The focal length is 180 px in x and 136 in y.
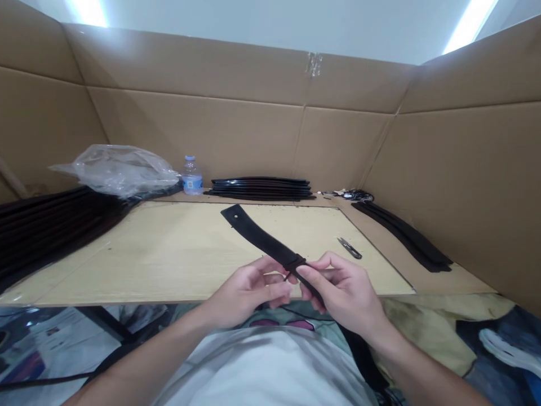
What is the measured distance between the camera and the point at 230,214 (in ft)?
0.71

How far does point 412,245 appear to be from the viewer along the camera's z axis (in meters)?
0.49

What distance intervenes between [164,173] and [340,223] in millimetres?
613

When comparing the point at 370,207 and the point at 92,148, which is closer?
the point at 92,148

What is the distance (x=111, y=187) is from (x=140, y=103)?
0.40 m

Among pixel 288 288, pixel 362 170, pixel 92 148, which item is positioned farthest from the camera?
pixel 362 170

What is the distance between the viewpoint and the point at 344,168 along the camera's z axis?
0.81 m

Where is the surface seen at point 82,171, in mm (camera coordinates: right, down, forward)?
(-486, -107, 466)

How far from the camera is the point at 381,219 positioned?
0.63 m

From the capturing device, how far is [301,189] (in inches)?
30.58

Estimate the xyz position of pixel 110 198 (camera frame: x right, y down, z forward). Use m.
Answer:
(-0.504, -0.020, 0.567)

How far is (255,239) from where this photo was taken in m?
0.22

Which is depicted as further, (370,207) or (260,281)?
(370,207)

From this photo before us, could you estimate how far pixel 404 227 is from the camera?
22.77 inches

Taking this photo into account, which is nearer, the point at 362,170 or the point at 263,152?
the point at 263,152

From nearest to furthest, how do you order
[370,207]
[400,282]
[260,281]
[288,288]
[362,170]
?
[288,288], [260,281], [400,282], [370,207], [362,170]

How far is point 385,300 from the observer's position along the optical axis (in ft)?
1.86

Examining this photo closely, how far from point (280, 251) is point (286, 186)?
56.7 cm

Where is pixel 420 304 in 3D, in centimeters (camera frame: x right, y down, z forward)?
(39.1, 35.1, 46.0)

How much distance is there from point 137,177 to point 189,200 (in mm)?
189

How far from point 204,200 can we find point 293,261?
0.56m

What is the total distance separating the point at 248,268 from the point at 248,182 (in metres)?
0.56

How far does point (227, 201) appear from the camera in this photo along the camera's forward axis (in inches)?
27.20
